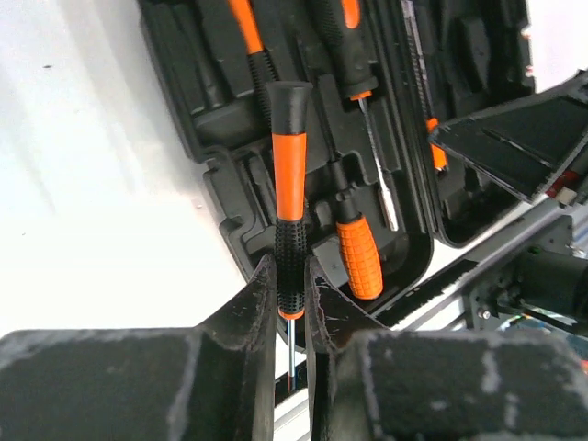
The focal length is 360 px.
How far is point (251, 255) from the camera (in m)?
0.21
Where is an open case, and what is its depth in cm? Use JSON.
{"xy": [185, 73], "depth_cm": 17.5}
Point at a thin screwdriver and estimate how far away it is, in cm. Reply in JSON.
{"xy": [289, 184], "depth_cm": 12.8}
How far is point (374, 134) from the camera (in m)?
0.24
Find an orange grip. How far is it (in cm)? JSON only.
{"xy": [358, 257], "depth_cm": 25.2}
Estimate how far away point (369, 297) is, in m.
0.27
